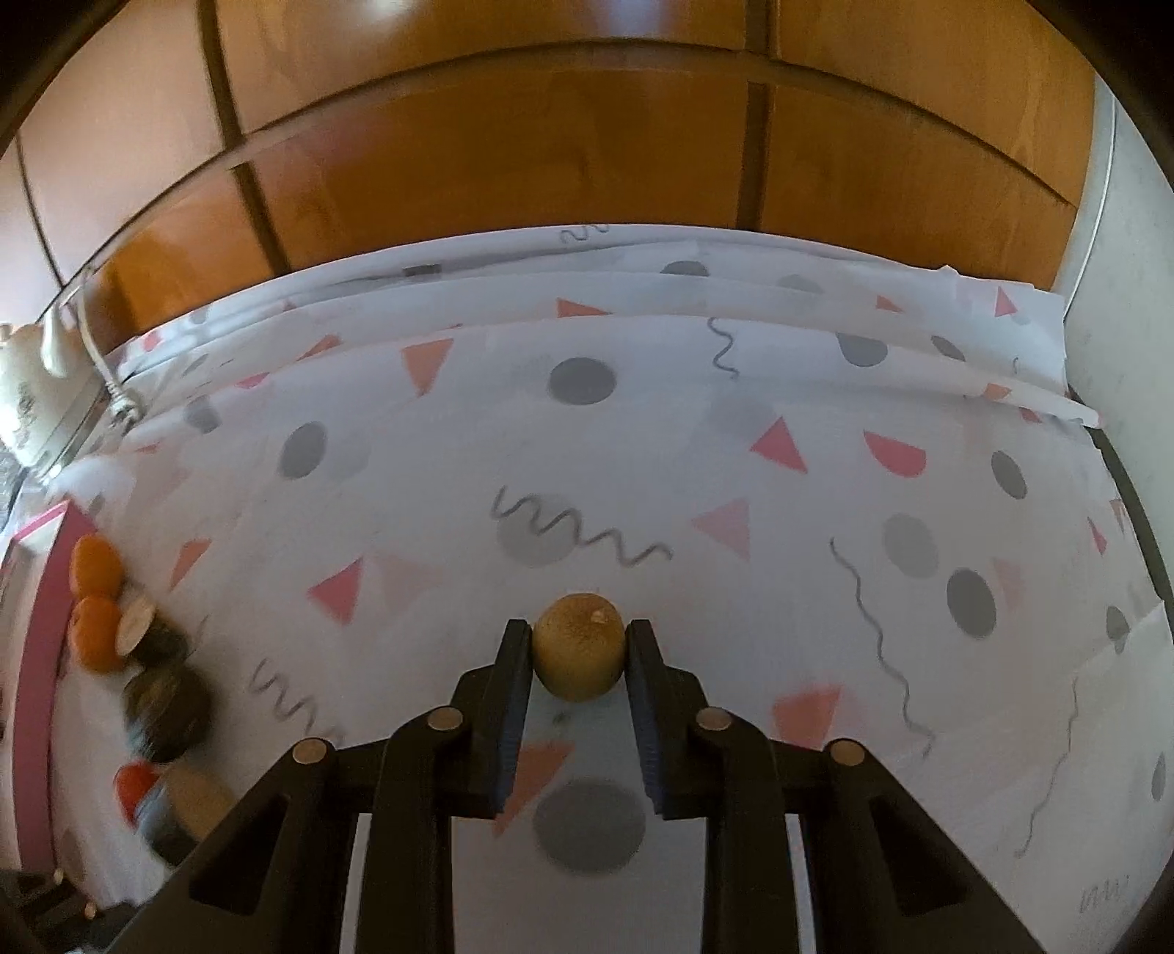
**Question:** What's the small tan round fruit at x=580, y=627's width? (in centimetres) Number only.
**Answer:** 2.3

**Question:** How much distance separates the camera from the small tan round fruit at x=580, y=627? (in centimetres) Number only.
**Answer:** 11.0

